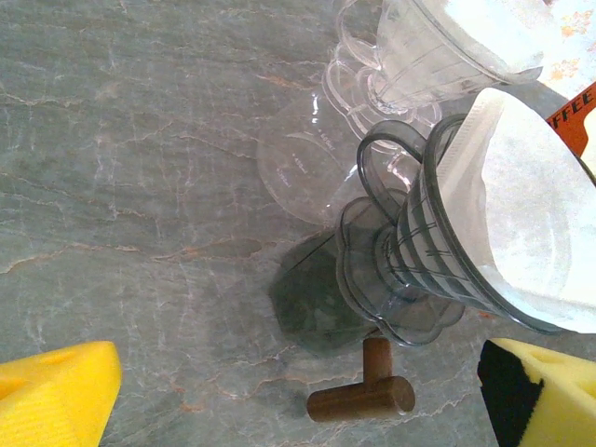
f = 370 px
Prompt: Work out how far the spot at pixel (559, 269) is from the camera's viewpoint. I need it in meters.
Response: roughly 0.140m

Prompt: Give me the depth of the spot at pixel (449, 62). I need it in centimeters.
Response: roughly 17.4cm

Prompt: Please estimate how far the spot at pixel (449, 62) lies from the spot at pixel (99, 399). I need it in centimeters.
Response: roughly 19.1cm

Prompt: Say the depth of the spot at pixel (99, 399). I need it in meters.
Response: roughly 0.086m

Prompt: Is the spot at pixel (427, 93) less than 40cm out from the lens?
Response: yes

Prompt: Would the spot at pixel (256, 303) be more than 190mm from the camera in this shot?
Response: yes

